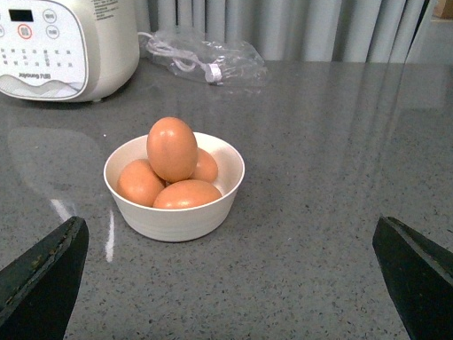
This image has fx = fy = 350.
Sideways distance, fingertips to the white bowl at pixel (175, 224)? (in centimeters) 2.4 cm left, more or less.
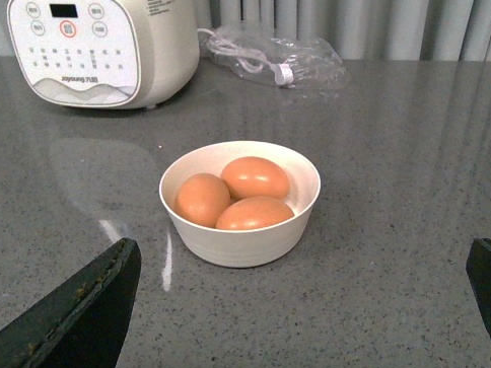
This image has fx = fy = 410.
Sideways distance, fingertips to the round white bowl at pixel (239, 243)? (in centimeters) 2.4 cm left, more or less.
